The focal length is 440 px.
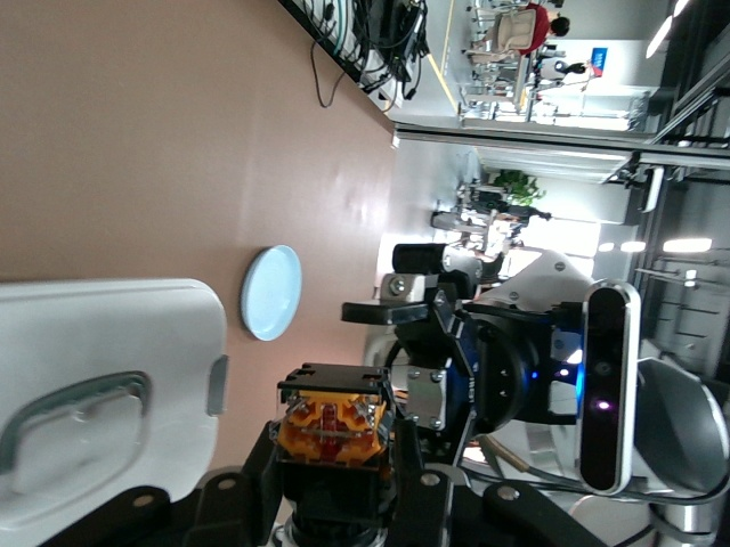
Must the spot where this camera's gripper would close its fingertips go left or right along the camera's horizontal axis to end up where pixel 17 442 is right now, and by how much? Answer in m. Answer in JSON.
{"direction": "left", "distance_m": 0.225}

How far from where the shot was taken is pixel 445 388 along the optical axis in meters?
0.220

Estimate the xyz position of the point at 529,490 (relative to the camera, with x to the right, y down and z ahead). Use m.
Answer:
(0.041, 0.053, 0.110)

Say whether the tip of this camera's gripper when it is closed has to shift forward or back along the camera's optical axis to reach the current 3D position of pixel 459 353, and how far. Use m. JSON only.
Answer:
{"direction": "forward", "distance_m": 0.063}

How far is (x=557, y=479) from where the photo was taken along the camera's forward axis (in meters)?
0.256

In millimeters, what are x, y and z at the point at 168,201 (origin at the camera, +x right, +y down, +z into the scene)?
(-263, -101, 577)

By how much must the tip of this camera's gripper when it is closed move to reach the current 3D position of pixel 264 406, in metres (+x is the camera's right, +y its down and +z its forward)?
(-0.206, 0.203, 0.749)

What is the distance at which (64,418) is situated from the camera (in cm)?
32.4

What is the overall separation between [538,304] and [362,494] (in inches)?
7.12

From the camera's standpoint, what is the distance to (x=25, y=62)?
0.392 metres

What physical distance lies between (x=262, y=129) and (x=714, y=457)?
711mm

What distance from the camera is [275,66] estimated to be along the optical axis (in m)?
0.745

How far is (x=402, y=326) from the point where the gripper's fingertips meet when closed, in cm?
7.5

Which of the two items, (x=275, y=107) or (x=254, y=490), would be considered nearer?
(x=254, y=490)

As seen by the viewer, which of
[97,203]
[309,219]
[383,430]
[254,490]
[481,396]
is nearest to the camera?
[254,490]

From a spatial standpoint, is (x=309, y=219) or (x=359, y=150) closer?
(x=309, y=219)

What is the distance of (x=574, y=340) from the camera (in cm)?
24.0

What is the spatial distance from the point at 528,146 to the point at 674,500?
1.082 m

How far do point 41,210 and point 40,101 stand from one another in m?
0.101

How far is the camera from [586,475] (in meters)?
0.214

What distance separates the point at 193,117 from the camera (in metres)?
0.589

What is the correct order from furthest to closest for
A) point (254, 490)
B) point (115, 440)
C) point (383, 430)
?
1. point (115, 440)
2. point (383, 430)
3. point (254, 490)

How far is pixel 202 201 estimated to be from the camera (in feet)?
2.090

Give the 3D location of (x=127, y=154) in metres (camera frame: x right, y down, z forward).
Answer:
(-0.278, -0.143, 0.505)

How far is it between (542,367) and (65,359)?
12.77 inches

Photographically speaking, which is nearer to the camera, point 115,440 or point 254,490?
point 254,490

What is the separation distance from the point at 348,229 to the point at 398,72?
0.461 meters
